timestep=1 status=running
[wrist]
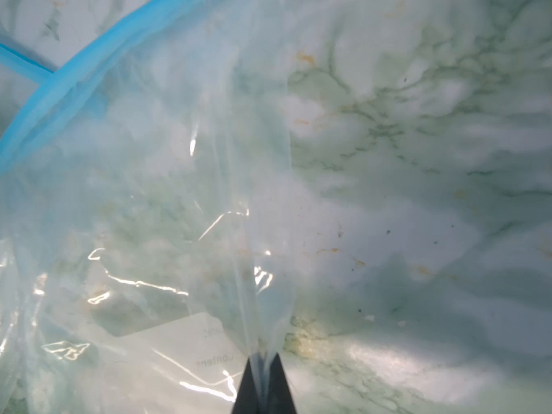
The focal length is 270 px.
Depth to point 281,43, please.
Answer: 13.4 cm
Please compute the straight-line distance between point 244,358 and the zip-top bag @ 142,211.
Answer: 9.9 cm
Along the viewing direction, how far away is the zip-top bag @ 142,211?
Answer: 16.0 cm
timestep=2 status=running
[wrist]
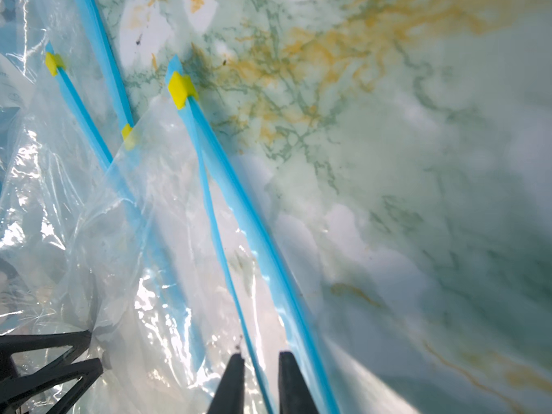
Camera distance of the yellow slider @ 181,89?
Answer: 13.0 cm
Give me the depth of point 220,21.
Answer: 12.3 cm
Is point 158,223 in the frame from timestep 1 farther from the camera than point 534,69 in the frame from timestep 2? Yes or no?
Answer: yes
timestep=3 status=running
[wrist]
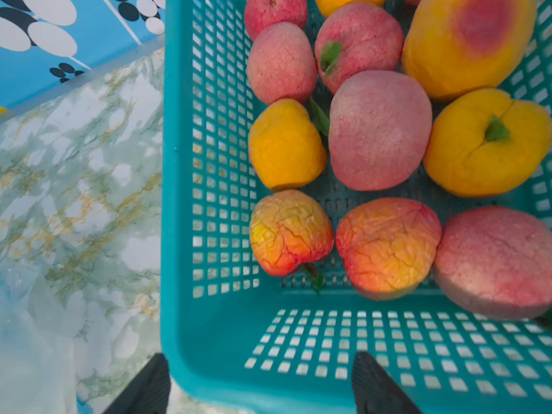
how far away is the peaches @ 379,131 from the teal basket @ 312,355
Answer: 13.4 cm
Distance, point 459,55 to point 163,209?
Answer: 20.9 cm
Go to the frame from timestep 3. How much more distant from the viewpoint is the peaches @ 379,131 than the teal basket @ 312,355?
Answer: 2.7 cm
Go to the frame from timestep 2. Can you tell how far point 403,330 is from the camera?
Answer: 9.1 cm
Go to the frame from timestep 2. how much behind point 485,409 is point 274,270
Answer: 3.3 cm
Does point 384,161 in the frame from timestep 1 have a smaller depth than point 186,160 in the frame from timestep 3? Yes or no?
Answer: yes
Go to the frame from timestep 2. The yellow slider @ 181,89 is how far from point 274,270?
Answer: 9.1 cm
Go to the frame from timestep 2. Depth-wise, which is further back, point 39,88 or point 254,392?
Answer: point 39,88
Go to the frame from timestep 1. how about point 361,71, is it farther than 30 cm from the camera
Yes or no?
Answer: no
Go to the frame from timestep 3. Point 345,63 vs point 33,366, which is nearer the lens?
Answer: point 345,63
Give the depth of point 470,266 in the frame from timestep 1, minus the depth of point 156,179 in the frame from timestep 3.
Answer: -20.3 cm
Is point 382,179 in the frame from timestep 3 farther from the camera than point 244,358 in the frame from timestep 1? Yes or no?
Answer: yes
